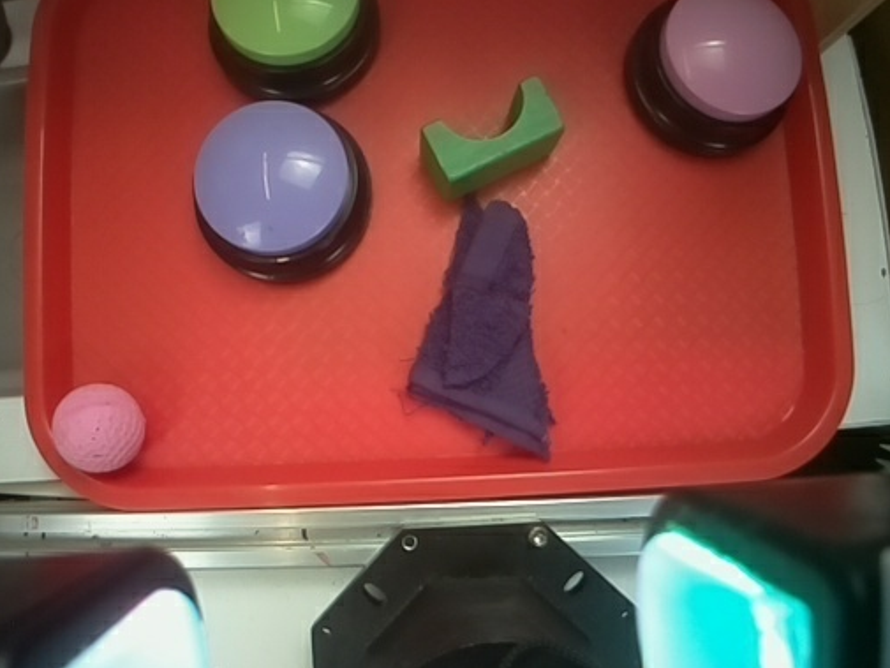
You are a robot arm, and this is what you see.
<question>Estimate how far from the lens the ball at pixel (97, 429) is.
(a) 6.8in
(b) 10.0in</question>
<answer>b</answer>
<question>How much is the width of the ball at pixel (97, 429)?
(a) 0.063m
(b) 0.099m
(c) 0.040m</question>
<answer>c</answer>
